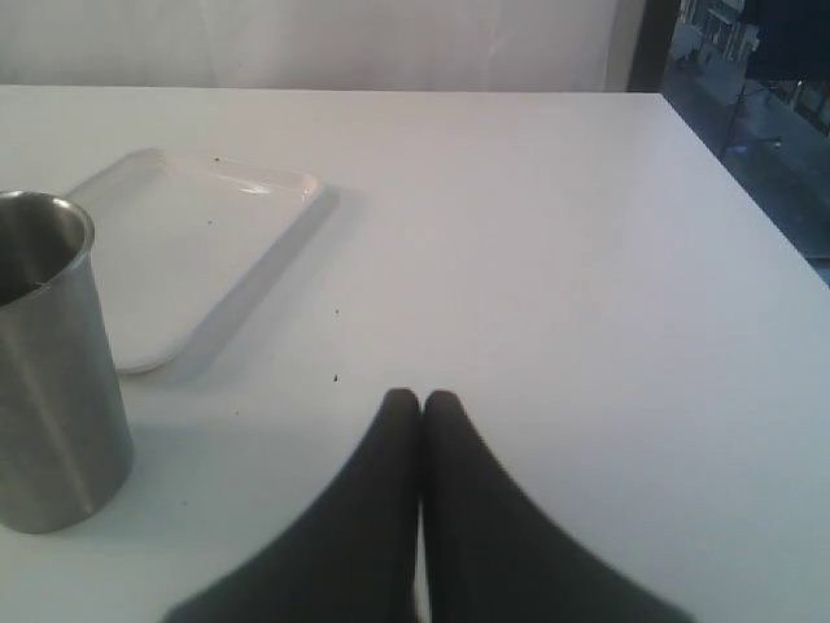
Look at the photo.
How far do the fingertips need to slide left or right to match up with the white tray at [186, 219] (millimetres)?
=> left: 172
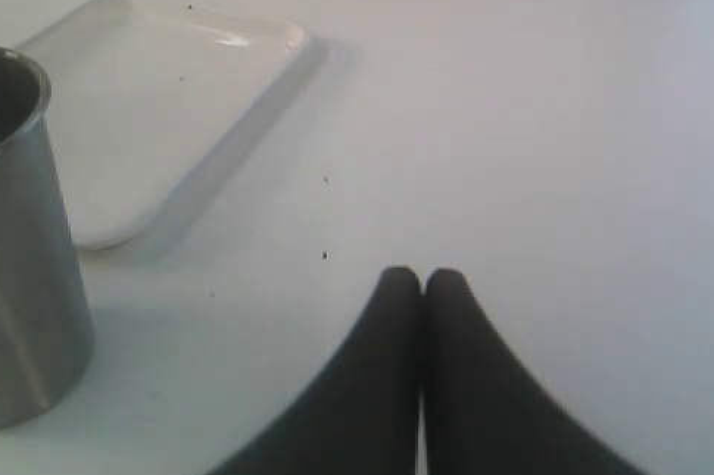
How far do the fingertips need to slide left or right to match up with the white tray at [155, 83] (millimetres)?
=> left: 168
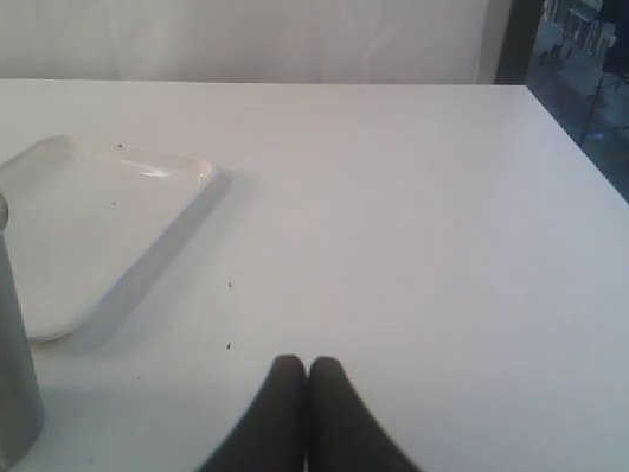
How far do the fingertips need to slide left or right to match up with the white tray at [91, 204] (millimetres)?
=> left: 170
